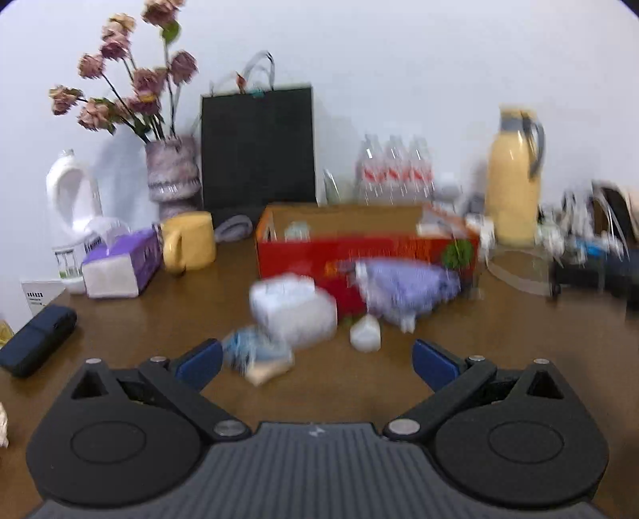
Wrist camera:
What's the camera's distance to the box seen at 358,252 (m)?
0.39 metres
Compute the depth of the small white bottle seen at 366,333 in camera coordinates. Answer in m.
0.28 metres
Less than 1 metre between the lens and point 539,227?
yes
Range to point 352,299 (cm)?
34 centimetres
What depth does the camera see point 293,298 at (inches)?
12 inches
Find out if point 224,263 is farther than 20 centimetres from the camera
yes
